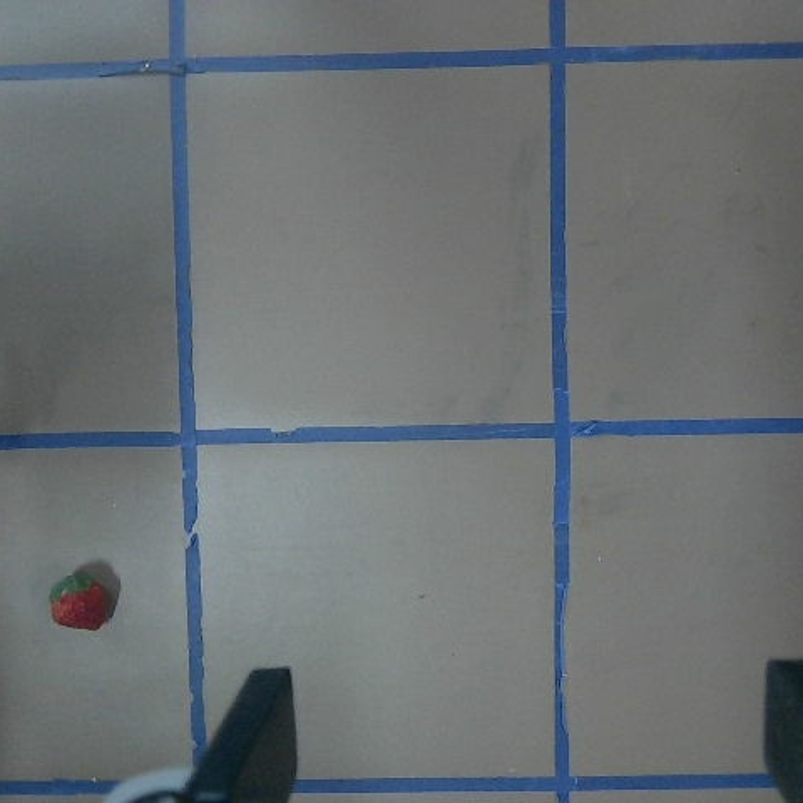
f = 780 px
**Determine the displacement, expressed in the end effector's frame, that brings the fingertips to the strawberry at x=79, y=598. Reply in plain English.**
You'd move 0.257 meters to the left, 0.097 meters down and 0.314 meters forward.

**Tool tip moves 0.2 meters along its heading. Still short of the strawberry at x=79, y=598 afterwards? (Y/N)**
Y

